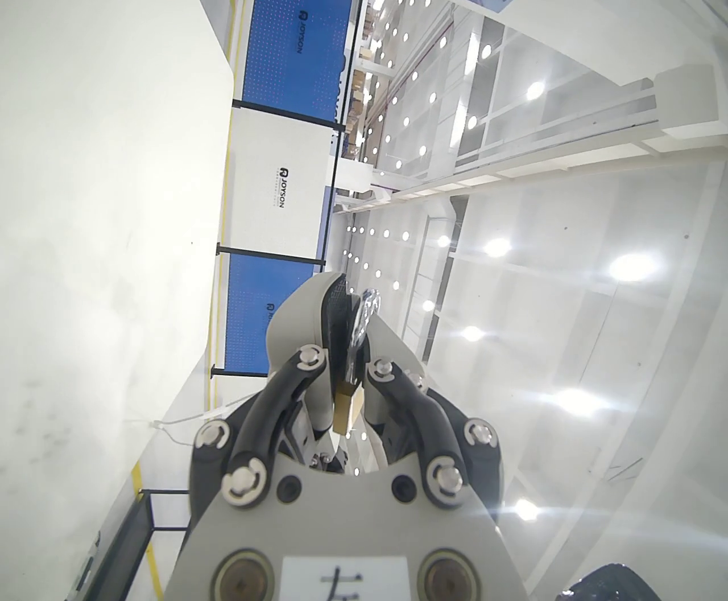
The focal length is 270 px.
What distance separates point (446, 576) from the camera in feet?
0.157

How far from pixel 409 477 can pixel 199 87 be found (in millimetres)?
499

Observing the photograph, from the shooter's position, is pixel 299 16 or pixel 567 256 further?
pixel 567 256

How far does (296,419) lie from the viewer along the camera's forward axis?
3.27 inches

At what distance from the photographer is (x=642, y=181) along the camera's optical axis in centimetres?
326.3

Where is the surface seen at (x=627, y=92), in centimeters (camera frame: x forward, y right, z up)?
(299.9, 343.5, 261.7)

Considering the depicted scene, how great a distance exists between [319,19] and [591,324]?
4967 mm

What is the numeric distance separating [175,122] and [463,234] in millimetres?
5895

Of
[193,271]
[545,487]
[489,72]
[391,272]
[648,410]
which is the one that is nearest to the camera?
[193,271]

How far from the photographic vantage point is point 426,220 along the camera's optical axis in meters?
6.383

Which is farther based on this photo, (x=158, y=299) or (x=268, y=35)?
(x=268, y=35)

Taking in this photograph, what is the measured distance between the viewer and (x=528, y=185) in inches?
174.29

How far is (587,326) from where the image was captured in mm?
3795

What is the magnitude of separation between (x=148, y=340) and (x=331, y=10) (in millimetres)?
3393

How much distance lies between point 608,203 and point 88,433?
527.4 centimetres

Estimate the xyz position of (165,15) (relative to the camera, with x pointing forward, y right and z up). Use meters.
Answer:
(0.234, -0.184, 0.277)

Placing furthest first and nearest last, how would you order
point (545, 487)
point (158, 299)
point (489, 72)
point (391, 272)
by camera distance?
1. point (391, 272)
2. point (489, 72)
3. point (545, 487)
4. point (158, 299)

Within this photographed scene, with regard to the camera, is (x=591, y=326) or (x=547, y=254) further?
(x=547, y=254)

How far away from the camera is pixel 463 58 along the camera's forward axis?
486.1 centimetres

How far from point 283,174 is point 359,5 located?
5.651 ft

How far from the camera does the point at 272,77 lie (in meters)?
2.462

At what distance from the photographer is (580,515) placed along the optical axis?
3703 mm

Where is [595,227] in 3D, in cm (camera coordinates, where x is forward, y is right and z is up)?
(368.2, 343.3, 104.3)
